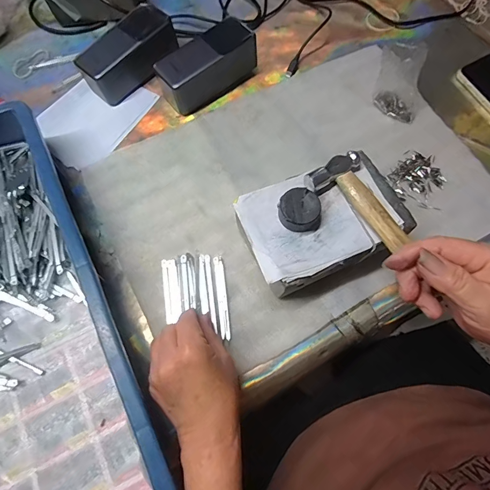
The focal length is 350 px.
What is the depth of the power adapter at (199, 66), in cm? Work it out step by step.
Edge pixels: (164, 95), (256, 36)
Actual span ≈ 14.4 cm
Span in the image = √((256 − 164)² + (95 − 36)²) = 109 px
Distance = focal length × actual span ÷ span in the image = 350 × 14.4 ÷ 109 = 46.2 cm
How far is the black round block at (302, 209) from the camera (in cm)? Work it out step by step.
Edge pixels: (299, 187), (299, 232)
Actual span ≈ 4.4 cm
Span in the image = 232 − 187 = 45 px
Distance = focal length × actual span ÷ span in the image = 350 × 4.4 ÷ 45 = 34.2 cm
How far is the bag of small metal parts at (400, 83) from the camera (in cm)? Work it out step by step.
Edge pixels: (404, 43), (396, 120)
Actual span ≈ 9.5 cm
Span in the image = √((404 − 396)² + (120 − 43)²) = 77 px
Distance = focal length × actual span ÷ span in the image = 350 × 9.5 ÷ 77 = 43.2 cm
